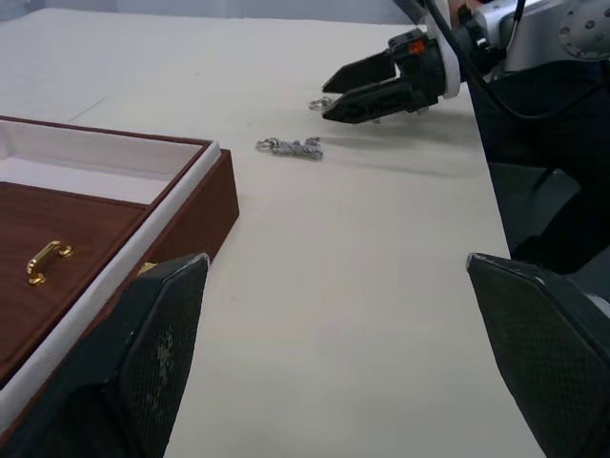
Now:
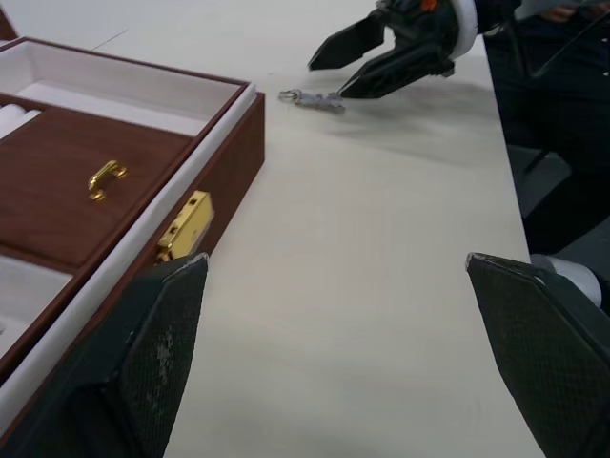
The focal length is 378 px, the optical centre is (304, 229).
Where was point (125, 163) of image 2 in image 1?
[70, 241]
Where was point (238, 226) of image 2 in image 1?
[209, 288]
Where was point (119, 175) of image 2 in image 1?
[64, 254]
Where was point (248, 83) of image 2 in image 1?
[210, 142]
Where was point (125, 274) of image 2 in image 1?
[57, 367]
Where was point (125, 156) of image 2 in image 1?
[73, 232]
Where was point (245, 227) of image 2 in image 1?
[216, 289]
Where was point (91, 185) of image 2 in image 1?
[30, 269]
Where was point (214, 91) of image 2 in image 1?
[179, 152]
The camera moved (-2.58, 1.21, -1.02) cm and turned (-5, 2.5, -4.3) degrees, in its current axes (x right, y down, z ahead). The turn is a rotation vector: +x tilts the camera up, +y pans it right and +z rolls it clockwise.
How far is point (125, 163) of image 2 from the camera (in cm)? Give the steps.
Same point in image 1: (70, 241)
Lens distortion: small
With the camera's turn undone = (70, 241) rotated by (5, -2.5, 4.3) degrees = (47, 189)
Parallax in x = 47 − 125 = -78 px
Pixels from centre = 47 − 304 = -257 px
Depth = (focal length × move right − pixels from centre × move ahead) / parallax = (378 × (-2.58) − (-257) × (-1.02)) / (-78) = (-975.24 − 262.14) / (-78) = -1237.38 / (-78) = 15.9 cm
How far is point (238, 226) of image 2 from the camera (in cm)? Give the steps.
Same point in image 1: (209, 288)
Lens distortion: small
With the camera's turn undone = (209, 288) rotated by (5, -2.5, 4.3) degrees = (189, 247)
Parallax in x = 189 − 238 = -49 px
Pixels from centre = 189 − 304 = -115 px
Depth = (focal length × move right − pixels from centre × move ahead) / parallax = (378 × (-2.58) − (-115) × (-1.02)) / (-49) = (-975.24 − 117.3) / (-49) = -1092.54 / (-49) = 22.3 cm
